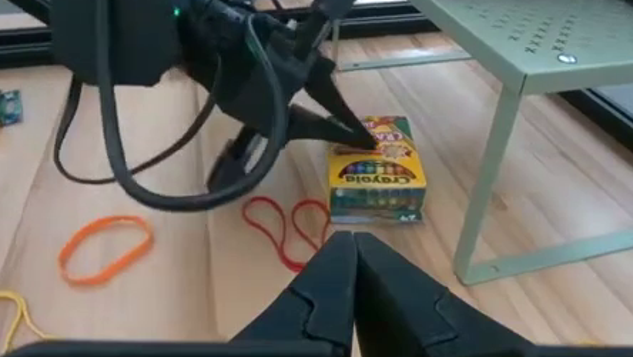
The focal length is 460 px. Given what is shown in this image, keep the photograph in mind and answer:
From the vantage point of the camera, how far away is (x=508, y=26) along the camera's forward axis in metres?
0.259

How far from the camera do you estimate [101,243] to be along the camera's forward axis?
1.080 feet

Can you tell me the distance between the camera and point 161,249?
326 millimetres

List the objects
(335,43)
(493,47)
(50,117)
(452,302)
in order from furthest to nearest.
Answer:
(335,43), (50,117), (493,47), (452,302)

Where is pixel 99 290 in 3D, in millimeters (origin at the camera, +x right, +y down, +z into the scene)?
(-141, 72, 298)

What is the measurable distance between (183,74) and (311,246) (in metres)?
0.296

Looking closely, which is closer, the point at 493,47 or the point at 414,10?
the point at 493,47

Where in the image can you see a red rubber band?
(275, 227)

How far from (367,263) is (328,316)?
23 mm

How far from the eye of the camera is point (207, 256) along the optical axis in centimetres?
32.2

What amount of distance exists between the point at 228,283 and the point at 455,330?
0.260 metres

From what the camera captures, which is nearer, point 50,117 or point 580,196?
point 580,196

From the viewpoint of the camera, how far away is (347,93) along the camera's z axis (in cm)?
50.1

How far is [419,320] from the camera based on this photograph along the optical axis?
64 mm

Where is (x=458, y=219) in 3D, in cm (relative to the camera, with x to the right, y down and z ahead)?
(10.9, 3.1, 35.6)

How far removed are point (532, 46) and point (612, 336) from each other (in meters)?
0.183

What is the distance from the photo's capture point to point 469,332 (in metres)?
0.061

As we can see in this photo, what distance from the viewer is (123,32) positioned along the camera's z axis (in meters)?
0.226
